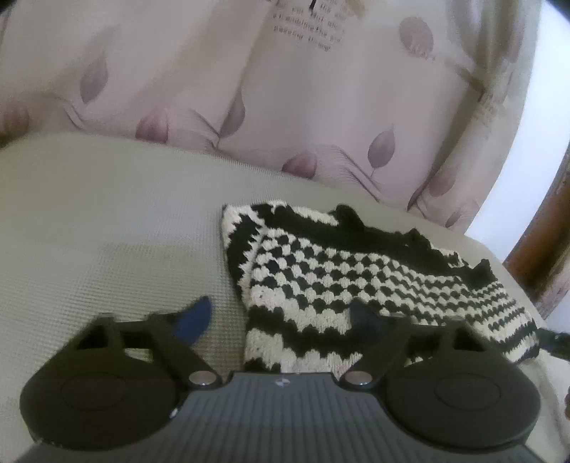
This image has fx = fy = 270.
The surface at (164, 185) has a depth from the camera of 287 mm.
A string stretched from the surface at (231, 224) to the surface at (255, 65) would measure 226 mm.
The z-distance from the camera to the surface at (231, 224) is 247 mm.
In camera coordinates, the surface at (291, 129) has a depth of 388 mm.
As the crow flies, the surface at (164, 185) to the surface at (126, 140) is 155 mm.
